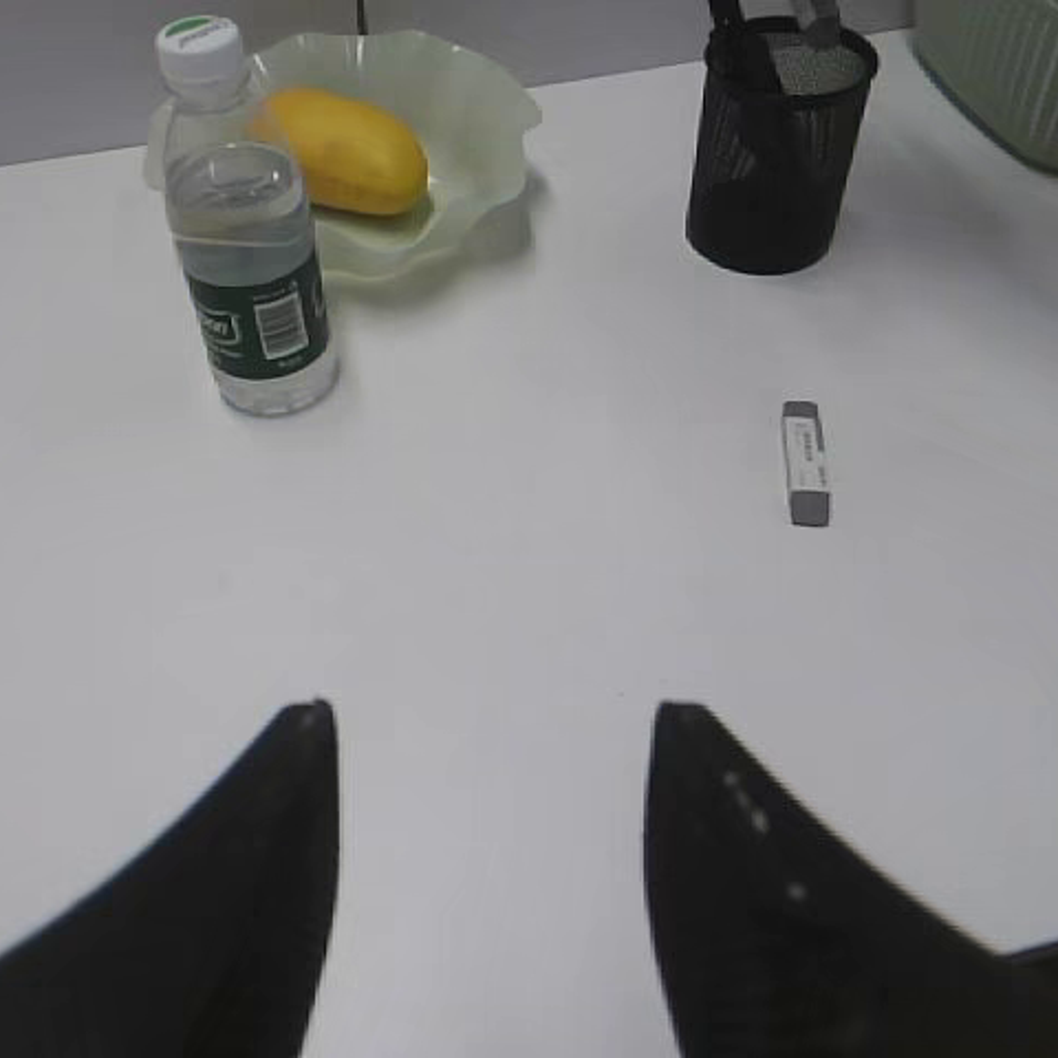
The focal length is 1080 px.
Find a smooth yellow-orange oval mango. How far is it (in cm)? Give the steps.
Pixel: (360, 155)
Edge pixels: (325, 203), (356, 100)
Apparent span = √((356 − 325)² + (203 − 100)²) = 108 px
Physical span ≈ 5.9 cm
Distance = focal length × physical span ÷ apparent span = 1080 × 5.9 ÷ 108 = 59.0 cm
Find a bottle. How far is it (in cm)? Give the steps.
Pixel: (236, 197)
Edge pixels: (171, 228), (307, 201)
Apparent span = √((307 − 171)² + (228 − 201)²) = 139 px
Physical span ≈ 5.5 cm
Distance = focal length × physical span ÷ apparent span = 1080 × 5.5 ÷ 139 = 42.7 cm
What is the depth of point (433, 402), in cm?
51.2
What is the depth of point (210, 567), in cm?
44.9
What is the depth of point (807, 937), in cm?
7.4
